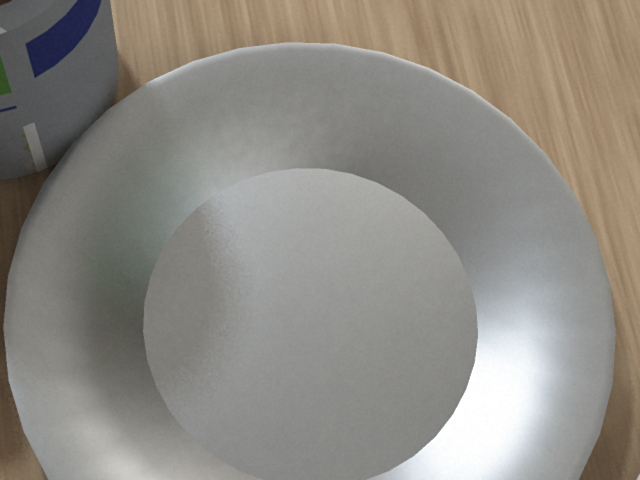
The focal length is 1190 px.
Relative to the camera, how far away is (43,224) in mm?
365

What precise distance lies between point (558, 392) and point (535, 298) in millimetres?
31

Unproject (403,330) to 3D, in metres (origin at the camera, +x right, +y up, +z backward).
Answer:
(0.026, -0.029, -0.375)

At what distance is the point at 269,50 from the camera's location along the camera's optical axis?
15.52 inches

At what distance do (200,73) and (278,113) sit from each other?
0.094 feet

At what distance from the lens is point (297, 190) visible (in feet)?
1.281

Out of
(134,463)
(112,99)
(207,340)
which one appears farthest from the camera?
(112,99)

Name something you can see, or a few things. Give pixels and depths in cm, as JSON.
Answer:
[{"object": "plate", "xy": [308, 284], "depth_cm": 37.8}]

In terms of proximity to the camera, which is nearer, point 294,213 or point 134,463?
point 134,463

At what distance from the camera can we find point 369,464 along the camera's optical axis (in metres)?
0.358

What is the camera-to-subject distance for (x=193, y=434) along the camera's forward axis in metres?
0.357

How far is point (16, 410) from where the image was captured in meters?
0.359

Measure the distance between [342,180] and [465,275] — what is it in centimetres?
5.1

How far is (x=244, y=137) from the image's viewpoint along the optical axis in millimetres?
390

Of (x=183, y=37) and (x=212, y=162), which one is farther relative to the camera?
(x=183, y=37)

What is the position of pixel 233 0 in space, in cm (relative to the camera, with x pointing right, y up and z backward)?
(-3.1, 8.5, -42.1)

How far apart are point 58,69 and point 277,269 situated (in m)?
0.093

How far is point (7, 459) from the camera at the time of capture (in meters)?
0.354
